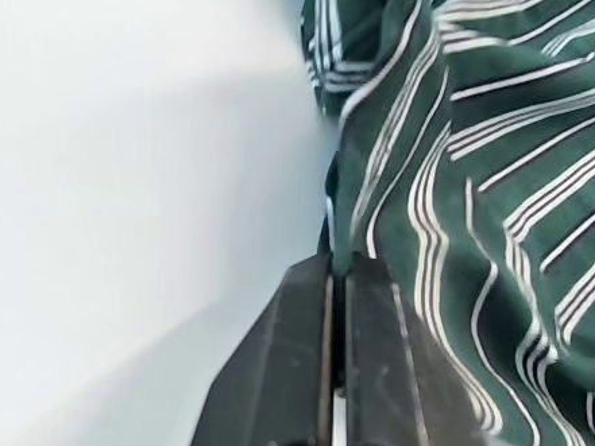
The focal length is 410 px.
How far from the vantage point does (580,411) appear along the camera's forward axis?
13.6 centimetres

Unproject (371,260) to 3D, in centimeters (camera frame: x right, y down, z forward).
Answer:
(1.5, 0.8, 8.2)

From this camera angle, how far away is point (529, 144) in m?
0.173

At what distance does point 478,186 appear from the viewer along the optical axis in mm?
155

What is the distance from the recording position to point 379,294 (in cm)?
7.3

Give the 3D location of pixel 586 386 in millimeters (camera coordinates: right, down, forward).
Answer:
(100, 56, 135)

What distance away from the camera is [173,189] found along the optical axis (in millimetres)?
113

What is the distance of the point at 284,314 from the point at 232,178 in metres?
0.059

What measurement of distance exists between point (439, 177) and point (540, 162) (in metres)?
0.068

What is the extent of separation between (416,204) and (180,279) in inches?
2.77

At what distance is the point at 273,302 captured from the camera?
7.2 centimetres

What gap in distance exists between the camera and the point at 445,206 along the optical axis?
0.135 meters

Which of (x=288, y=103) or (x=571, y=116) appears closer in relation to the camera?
(x=288, y=103)

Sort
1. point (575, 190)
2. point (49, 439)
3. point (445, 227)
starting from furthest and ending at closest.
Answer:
1. point (575, 190)
2. point (445, 227)
3. point (49, 439)

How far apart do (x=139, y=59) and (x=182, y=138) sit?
2.7cm

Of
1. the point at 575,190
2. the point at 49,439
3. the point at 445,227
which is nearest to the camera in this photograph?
the point at 49,439

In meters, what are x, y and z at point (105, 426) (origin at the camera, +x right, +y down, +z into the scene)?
(-0.041, 0.044, 0.091)

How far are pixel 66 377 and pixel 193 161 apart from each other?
6.0 centimetres

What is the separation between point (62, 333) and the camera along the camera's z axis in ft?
0.308

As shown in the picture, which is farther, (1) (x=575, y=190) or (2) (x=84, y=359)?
(1) (x=575, y=190)

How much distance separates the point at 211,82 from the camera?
12.8cm

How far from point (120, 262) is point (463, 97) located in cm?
13.7

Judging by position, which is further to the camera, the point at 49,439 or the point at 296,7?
the point at 296,7
